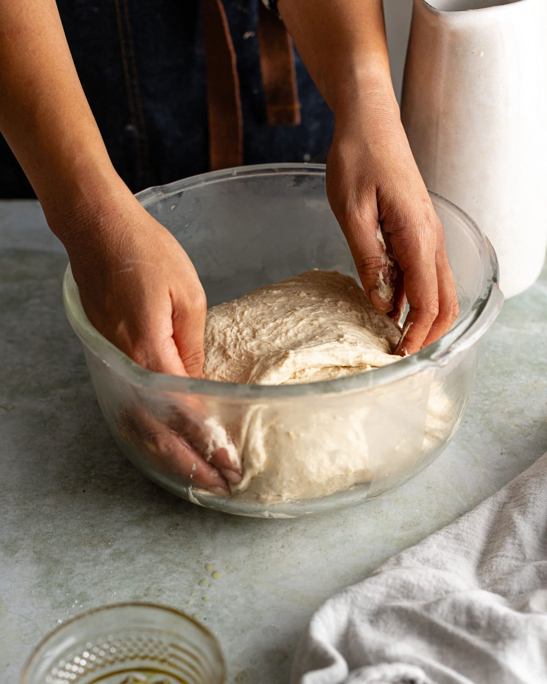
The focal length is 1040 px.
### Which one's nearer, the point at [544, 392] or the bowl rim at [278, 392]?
the bowl rim at [278, 392]

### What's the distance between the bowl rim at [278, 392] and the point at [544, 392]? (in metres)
about 0.259 metres

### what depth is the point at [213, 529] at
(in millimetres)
about 622 millimetres

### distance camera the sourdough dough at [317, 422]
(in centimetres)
about 55.4 centimetres

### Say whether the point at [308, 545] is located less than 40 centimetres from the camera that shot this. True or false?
false

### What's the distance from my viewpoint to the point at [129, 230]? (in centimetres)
about 56.6 centimetres

